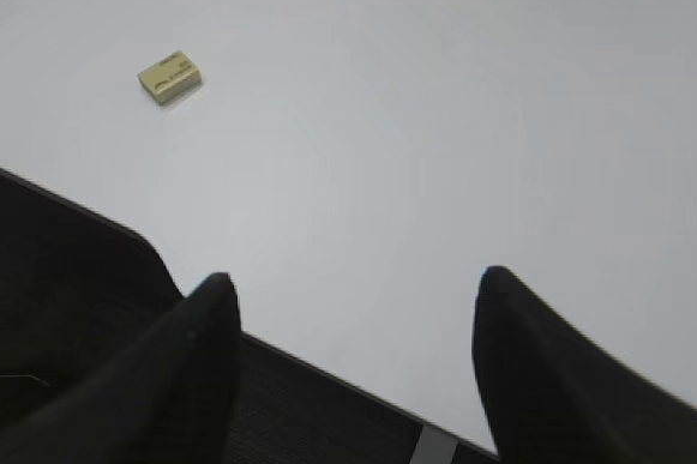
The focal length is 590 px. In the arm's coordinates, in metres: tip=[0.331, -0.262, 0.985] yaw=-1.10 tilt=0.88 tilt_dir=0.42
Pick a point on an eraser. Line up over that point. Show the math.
Eraser: pixel (170, 77)
Going straight down, the gripper lands at: (317, 460)
Gap right in the picture ~ -0.102 m
Gap up in the picture ~ 0.197 m
Picture right, in the arm's axes = (cos(yaw), sin(yaw)) = (cos(-1.10), sin(-1.10)) = (0.454, -0.891)
Picture up, in the arm's axes = (-sin(yaw), cos(yaw)) = (0.891, 0.454)
Move = gap right * picture right + gap up * picture up = -0.102 * (0.454, -0.891) + 0.197 * (0.891, 0.454) = (0.129, 0.180) m
New position = tip + move = (0.331, -0.262) + (0.129, 0.180) = (0.460, -0.082) m
Distance to move = sqrt(0.129**2 + 0.180**2) = 0.221 m
Already lined up (within 0.02 m)? 0.221 >= 0.02, so no
